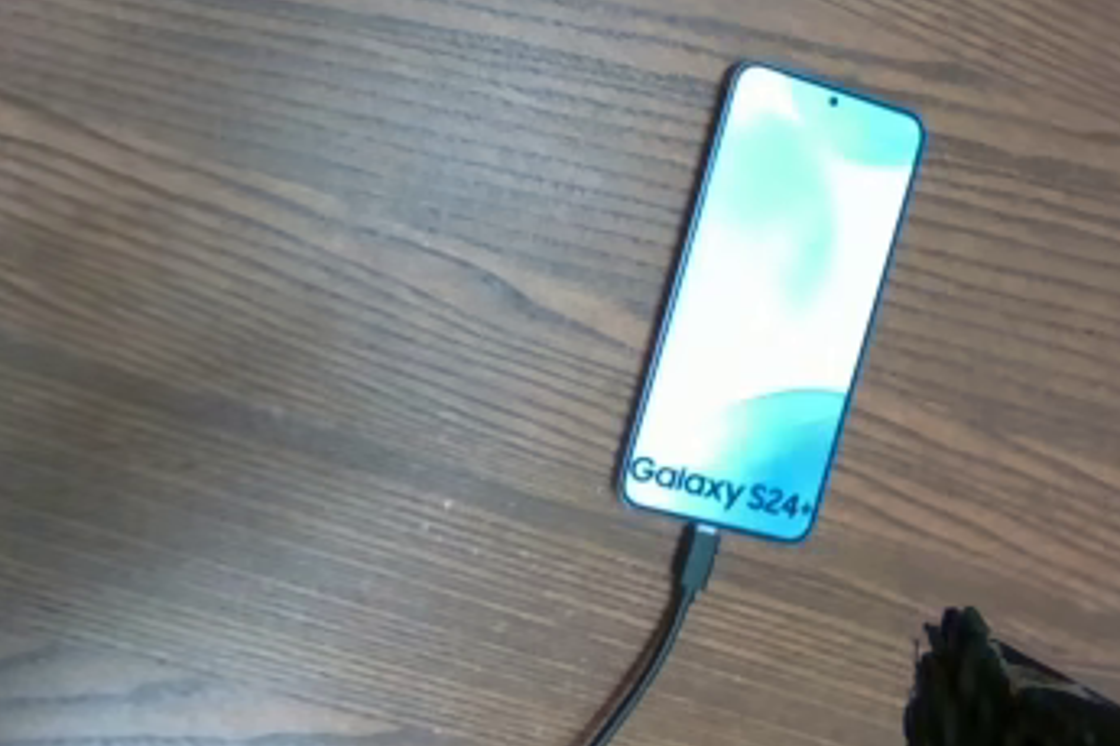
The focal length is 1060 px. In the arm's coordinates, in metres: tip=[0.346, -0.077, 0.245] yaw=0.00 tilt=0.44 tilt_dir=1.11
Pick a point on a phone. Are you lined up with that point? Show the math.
Phone: at (813, 147)
Spot straight below the gripper: (269, 360)
Error right in the image ≈ 0.183 m
Error up in the image ≈ 0.072 m
Image right, in the arm's axes = (cos(yaw), sin(yaw)) = (cos(0.00), sin(0.00)) = (1.000, 0.000)
Image up, in the arm's axes = (-sin(yaw), cos(yaw)) = (0.000, 1.000)
Move = error right × image right + error up × image up = 0.183 × (1.000, 0.000) + 0.072 × (0.000, 1.000) = (0.183, 0.072) m
Goal = tip + move = (0.346, -0.077) + (0.183, 0.072) = (0.529, -0.005) m
Length of the move = √(0.183² + 0.072²) = 0.197 m
Lined up (within 0.02 m)? 0.197 ≥ 0.02, so no
